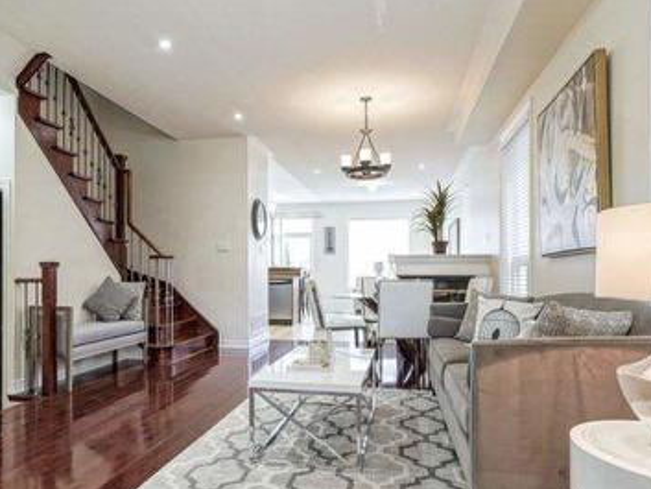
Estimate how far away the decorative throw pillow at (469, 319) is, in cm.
348.4
